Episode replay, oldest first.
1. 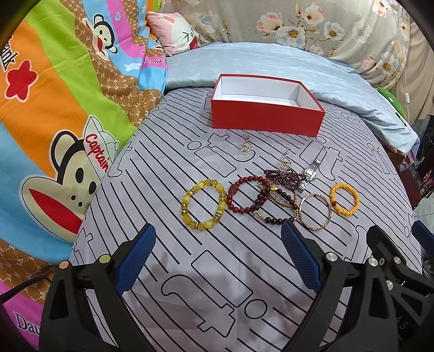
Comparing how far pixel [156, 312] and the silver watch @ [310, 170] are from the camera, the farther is the silver watch @ [310, 170].
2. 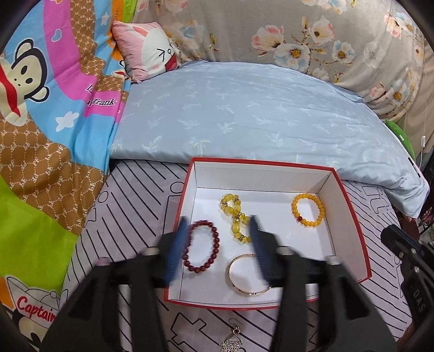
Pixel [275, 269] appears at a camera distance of 6.7 cm.
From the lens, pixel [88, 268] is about 15.7 cm away.
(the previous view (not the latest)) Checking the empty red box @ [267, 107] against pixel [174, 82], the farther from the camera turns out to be pixel [174, 82].
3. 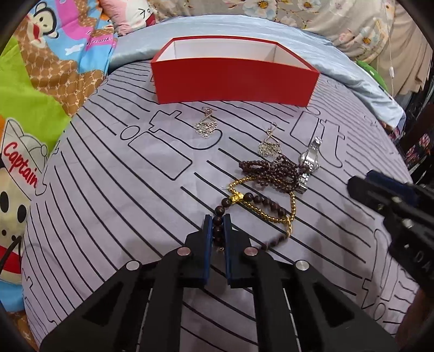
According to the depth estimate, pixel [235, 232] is 9.7 cm from the camera.
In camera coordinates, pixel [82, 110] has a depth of 21.0 cm.
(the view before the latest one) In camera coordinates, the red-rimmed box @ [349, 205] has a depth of 17.8 cm.
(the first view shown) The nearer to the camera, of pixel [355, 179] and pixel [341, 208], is pixel [341, 208].
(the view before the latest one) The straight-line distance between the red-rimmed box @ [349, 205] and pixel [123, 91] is 65.2 cm.
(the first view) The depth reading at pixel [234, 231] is 20.3 cm.
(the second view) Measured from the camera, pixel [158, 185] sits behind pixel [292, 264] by 20.9 cm.
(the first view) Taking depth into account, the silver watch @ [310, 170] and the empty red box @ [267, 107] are 13.7 cm apart.
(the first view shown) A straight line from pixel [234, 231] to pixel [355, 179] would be 24.9 cm long.
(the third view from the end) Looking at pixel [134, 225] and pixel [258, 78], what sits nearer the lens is pixel [134, 225].
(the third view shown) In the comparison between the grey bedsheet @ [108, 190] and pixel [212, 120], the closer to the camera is the grey bedsheet @ [108, 190].
